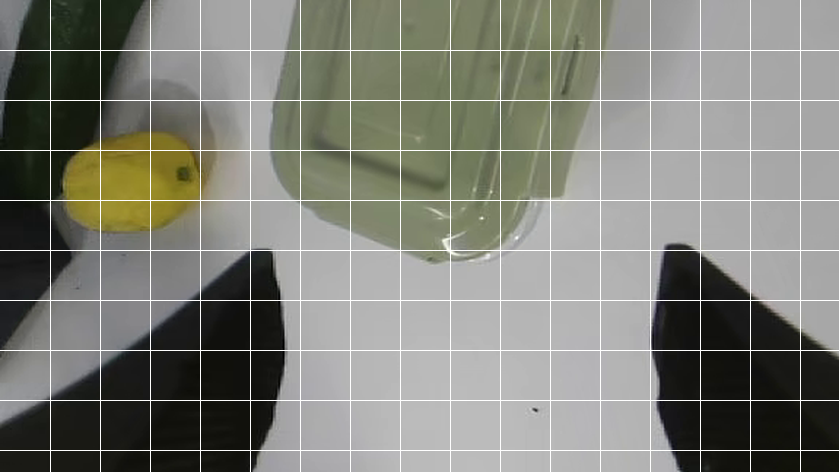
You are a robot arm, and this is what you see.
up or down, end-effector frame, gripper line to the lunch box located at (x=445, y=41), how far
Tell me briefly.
Nudge it 1.1 centimeters up.
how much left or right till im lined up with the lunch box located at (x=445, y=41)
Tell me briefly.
From here, 0.3 centimeters left.
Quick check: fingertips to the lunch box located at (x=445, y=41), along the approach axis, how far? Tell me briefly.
11.4 centimeters along the approach axis.
